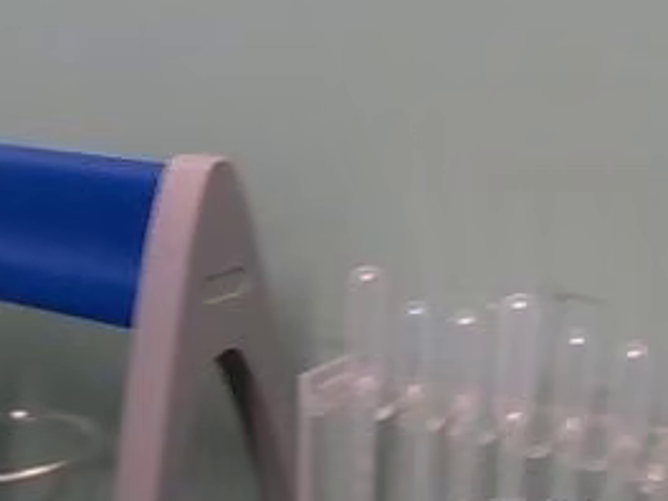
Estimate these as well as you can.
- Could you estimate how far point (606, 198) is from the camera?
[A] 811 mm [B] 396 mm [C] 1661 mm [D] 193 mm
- [B]
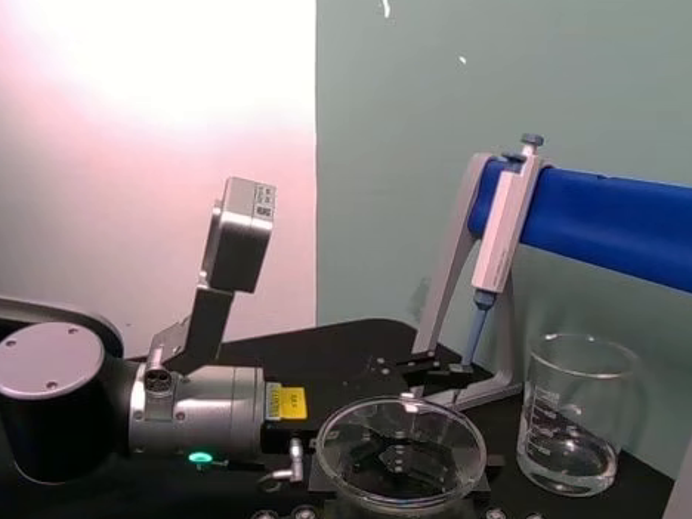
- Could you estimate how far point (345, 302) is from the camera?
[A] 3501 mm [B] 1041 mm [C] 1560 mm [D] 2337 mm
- [B]
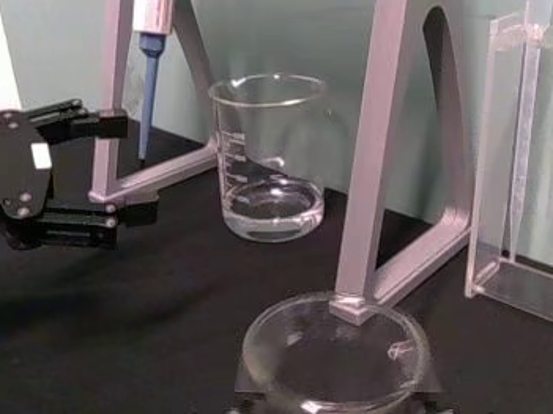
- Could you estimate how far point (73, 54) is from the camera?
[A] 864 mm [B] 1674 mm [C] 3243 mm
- [A]
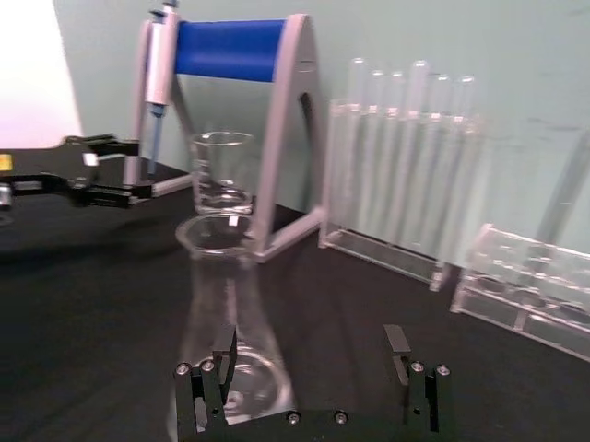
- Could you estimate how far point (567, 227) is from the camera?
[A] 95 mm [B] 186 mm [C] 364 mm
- [C]
